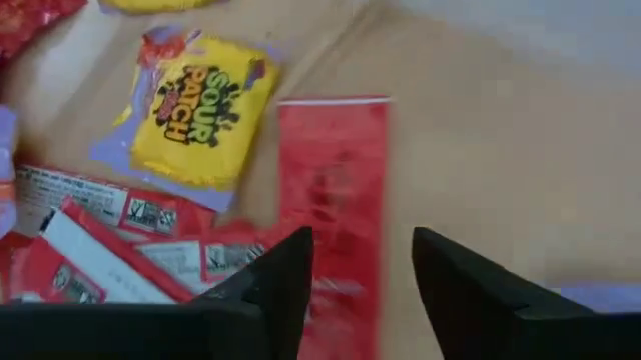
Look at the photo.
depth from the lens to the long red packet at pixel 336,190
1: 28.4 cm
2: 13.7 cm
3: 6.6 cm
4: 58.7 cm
2
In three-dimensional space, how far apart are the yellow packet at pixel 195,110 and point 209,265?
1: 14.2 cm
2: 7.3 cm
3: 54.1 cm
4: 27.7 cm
2
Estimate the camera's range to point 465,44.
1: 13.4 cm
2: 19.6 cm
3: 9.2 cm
1
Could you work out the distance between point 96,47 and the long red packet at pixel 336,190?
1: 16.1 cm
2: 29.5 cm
1
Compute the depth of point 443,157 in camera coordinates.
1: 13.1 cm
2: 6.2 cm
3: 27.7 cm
1
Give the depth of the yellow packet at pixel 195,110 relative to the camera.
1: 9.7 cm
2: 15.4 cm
2
